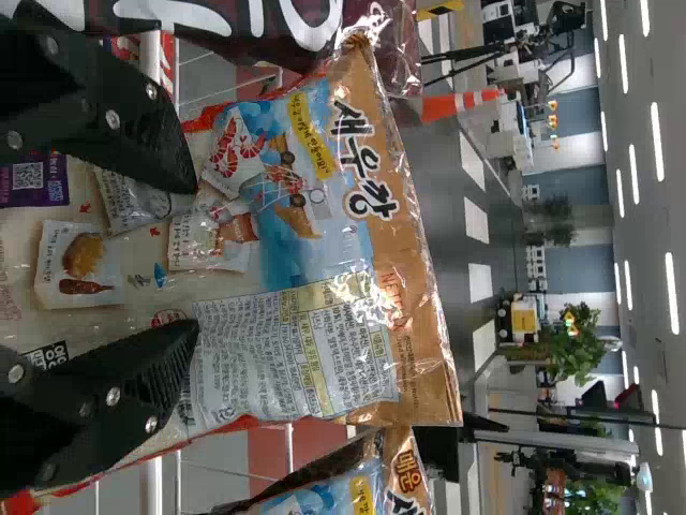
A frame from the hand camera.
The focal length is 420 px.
Q: Which is the more distant of the spot at [1, 364] and the spot at [405, 304]?
A: the spot at [405, 304]
Q: Estimate depth: the spot at [377, 264]. Give it in centimeters.
A: 15.5 centimeters
Q: Camera-to-spot at [146, 385] range (centimeters)?
A: 12.2 centimeters
Q: How far off is the spot at [232, 210] from whoever took this picture (centimeters)?
A: 16.2 centimeters
Q: Depth reading at the spot at [279, 16] (centimeters)?
A: 17.2 centimeters
